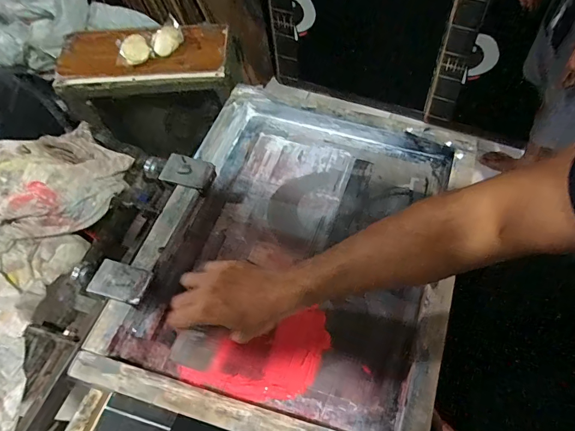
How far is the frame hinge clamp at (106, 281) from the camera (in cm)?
55.6
